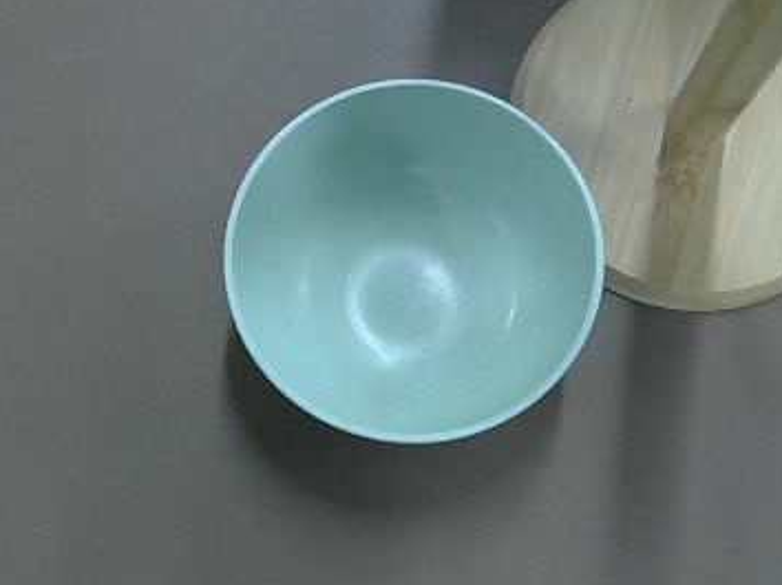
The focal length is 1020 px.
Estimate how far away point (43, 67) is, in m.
0.443
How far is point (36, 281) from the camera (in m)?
0.425
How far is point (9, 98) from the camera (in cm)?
44.1
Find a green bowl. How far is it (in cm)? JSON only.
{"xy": [416, 259], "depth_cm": 41.2}
